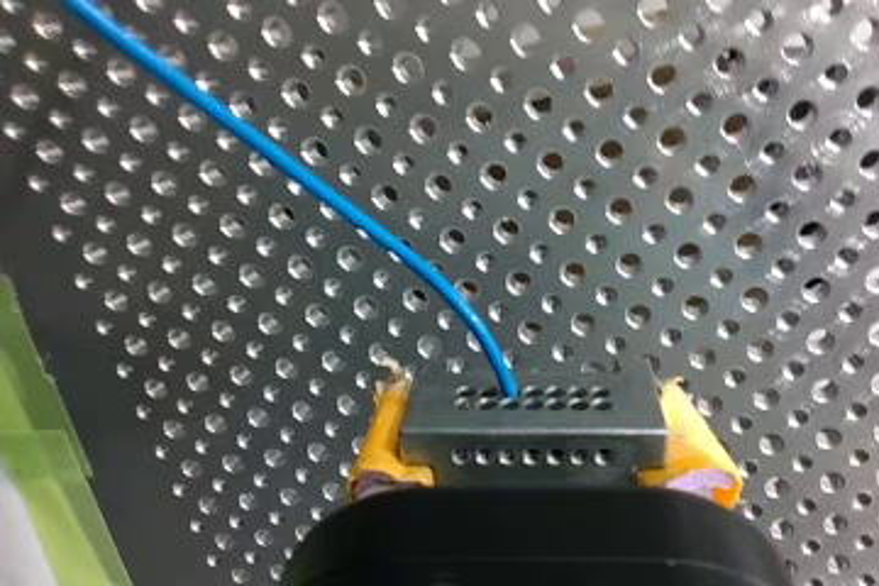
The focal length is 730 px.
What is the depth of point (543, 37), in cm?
23.3
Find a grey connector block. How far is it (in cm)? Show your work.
Position in the image: (577, 433)
Opposite edges: (403, 433), (664, 425)
Apparent span = √((664 − 403)² + (433 − 425)²) = 261 px
Real span ≈ 4.0 cm
Distance = focal length × real span ÷ apparent span = 730 × 4.0 ÷ 261 = 11.2 cm
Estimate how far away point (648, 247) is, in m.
0.255
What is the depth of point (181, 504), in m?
0.332
